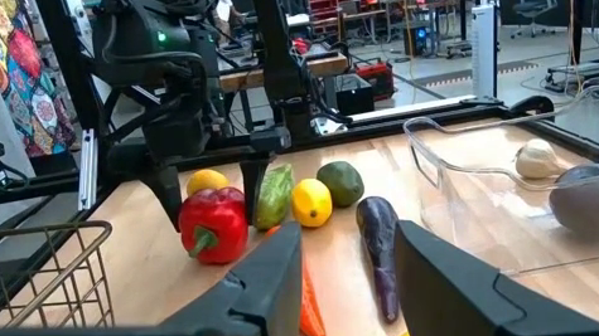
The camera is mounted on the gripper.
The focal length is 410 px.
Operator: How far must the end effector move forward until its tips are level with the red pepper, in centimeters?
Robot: 27.6
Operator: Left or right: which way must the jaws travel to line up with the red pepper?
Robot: left
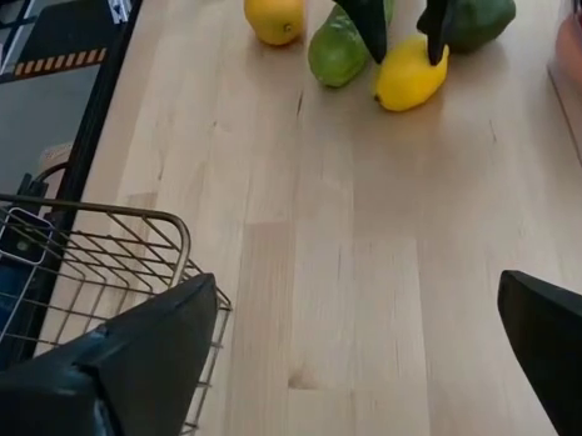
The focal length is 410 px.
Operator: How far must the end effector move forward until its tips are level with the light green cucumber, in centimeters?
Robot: 28.3
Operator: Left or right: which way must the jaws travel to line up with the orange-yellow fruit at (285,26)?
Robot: left
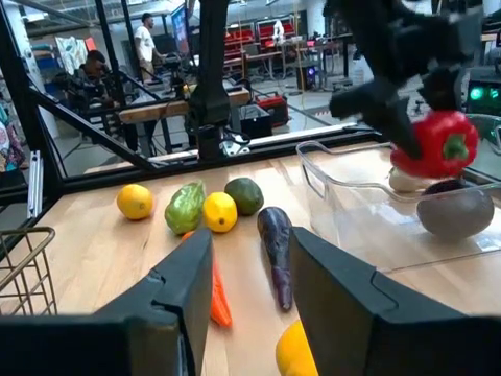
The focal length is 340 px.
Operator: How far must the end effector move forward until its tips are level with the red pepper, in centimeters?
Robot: 27.5
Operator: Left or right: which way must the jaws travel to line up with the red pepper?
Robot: right
